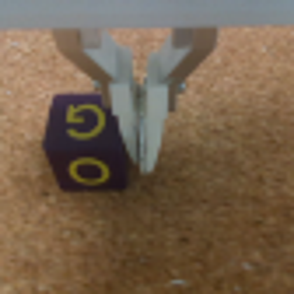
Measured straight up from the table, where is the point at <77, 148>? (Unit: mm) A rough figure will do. 38 mm
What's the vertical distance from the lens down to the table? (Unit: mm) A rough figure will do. 163 mm
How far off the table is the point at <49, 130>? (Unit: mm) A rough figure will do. 34 mm
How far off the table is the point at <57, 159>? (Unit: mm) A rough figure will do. 29 mm
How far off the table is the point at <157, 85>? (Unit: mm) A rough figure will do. 64 mm
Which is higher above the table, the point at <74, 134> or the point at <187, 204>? the point at <74, 134>
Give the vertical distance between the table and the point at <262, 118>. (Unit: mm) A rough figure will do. 0 mm
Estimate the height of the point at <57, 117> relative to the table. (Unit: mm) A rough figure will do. 34 mm
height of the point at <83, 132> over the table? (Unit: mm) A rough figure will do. 36 mm
